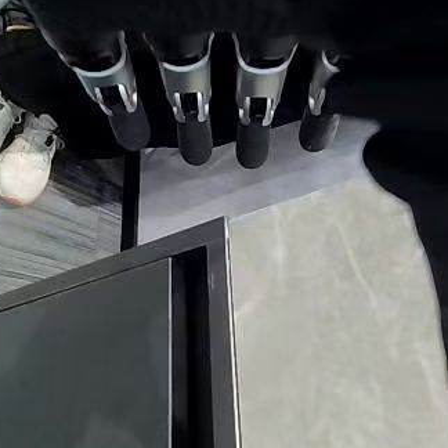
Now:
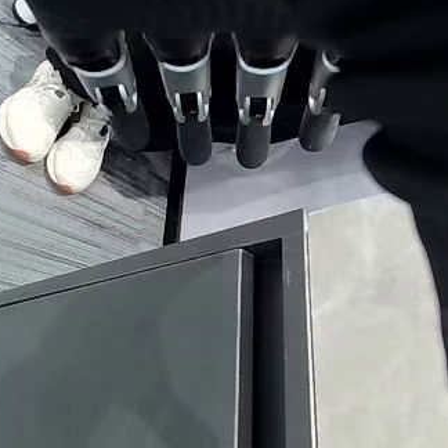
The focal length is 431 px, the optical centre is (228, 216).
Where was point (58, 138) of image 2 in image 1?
[1, 151]
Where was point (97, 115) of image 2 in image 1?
[41, 125]
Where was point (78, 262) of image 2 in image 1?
[31, 275]
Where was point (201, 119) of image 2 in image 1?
on the gripper
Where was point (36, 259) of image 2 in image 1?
out of view
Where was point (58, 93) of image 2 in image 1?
out of view
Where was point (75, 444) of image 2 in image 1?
out of view
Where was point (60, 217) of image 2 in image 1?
[9, 232]
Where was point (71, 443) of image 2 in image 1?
out of view
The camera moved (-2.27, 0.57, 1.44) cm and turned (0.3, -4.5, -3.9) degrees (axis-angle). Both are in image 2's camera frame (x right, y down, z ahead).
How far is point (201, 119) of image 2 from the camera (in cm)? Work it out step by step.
Match in image 1: it moves with the camera, so can't triangulate
Depth ≈ 14.7 cm
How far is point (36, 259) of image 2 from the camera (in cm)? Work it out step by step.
Match in image 1: out of view, so can't triangulate
Depth ≈ 72.4 cm
